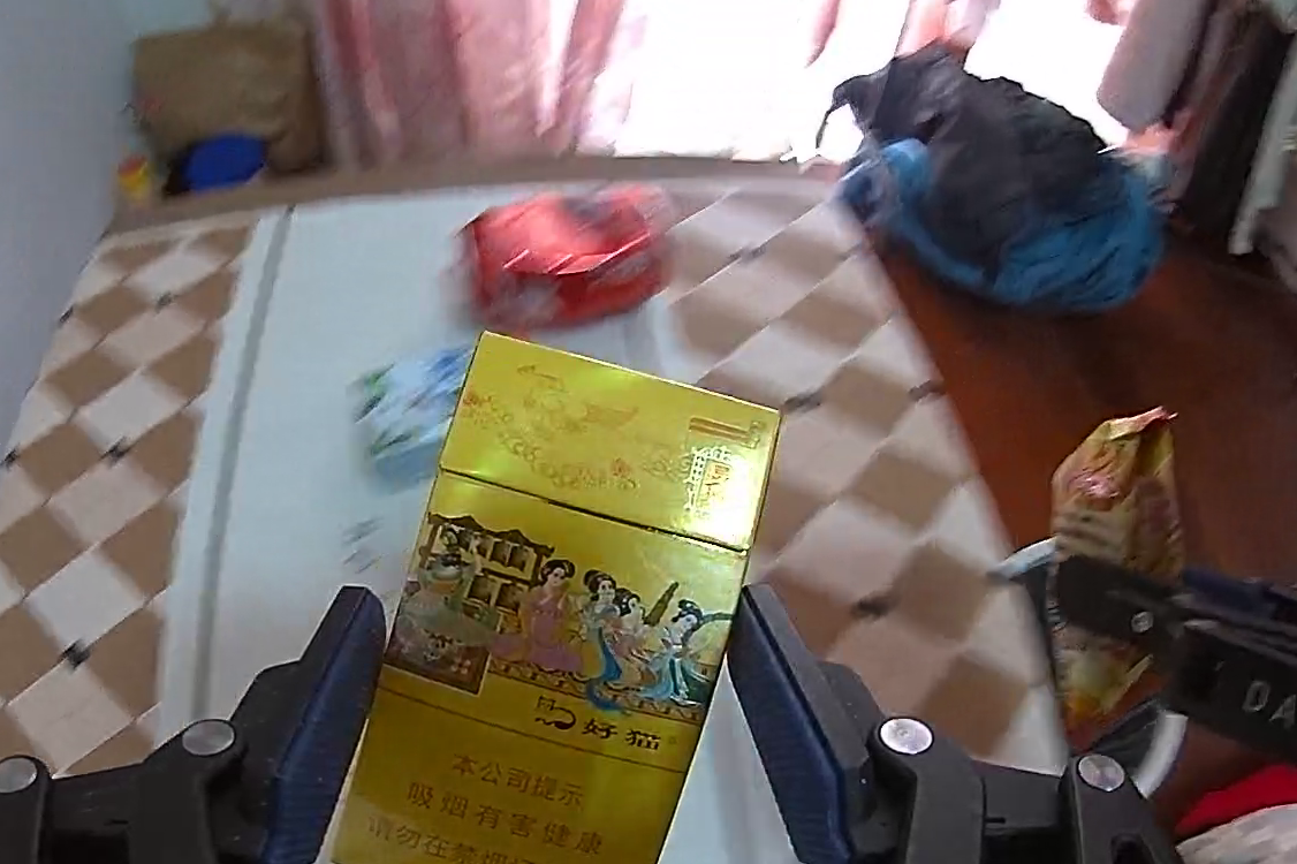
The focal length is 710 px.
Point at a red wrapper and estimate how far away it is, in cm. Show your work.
Position in the image: (558, 257)
Opposite edges: (466, 270), (665, 248)
Size in pixels = sqrt((665 - 466)^2 + (270 - 248)^2) = 200 px
Real size: about 10.5 cm
Distance = focal length * real size / size in pixels = 710 * 10.5 / 200 = 37.3 cm
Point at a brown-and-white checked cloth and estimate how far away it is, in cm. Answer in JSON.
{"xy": [878, 544], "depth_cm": 31.0}
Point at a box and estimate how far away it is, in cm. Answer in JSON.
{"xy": [577, 569], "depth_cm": 10.1}
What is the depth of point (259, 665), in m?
0.272
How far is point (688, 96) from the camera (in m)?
1.014
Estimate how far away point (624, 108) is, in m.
0.996
